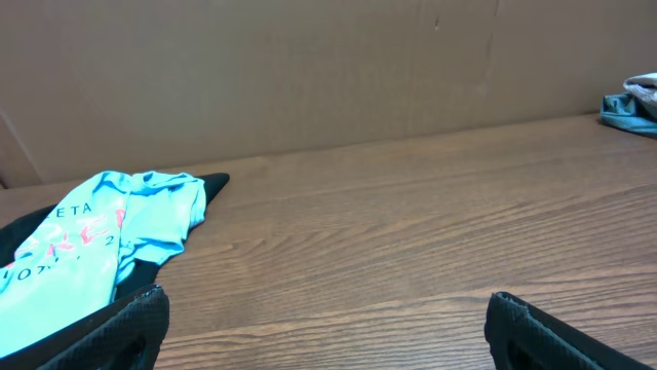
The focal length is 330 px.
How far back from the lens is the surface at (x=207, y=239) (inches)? 16.1
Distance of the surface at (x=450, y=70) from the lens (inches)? 22.6
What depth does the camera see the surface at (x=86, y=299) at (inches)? 12.1
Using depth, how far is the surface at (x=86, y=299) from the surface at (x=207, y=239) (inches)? 5.3
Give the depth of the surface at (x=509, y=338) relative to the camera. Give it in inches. 3.3
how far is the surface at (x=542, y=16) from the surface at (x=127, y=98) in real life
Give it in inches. 27.3
